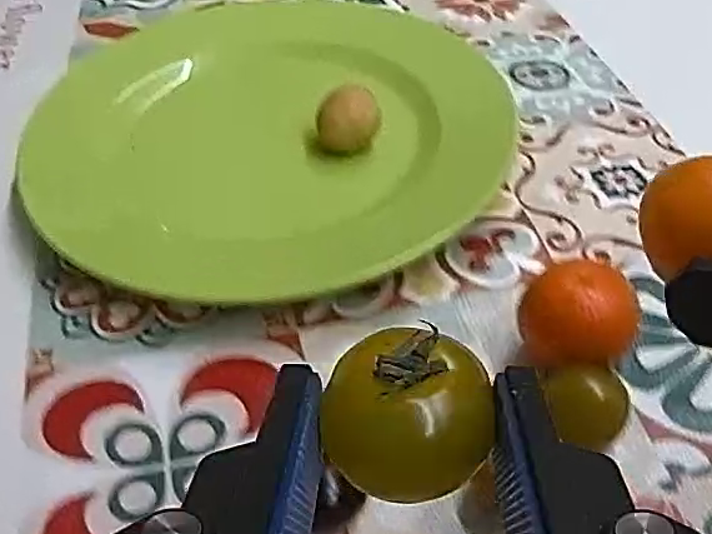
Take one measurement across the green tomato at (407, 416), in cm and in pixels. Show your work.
Real span ≈ 2.7 cm
Opposite edges: (407, 329), (407, 502)
Span in pixels = 502 − 329 = 173 px
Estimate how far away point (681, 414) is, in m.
0.235
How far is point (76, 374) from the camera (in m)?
0.243
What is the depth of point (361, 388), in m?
0.113
